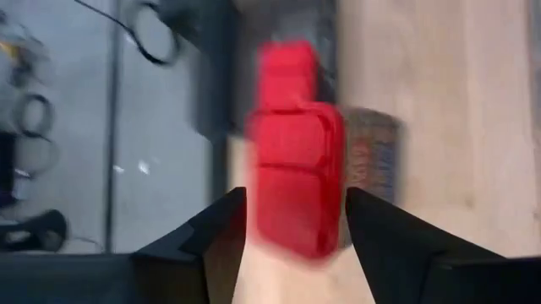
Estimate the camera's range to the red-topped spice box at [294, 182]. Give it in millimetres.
122 millimetres
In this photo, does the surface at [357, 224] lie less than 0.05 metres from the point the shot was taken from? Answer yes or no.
No
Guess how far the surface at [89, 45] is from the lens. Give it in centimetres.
161.7 centimetres
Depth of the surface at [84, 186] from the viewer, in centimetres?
153.5 centimetres
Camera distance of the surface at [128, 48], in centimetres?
151.2 centimetres
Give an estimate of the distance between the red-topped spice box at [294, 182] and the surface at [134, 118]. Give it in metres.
1.541 metres
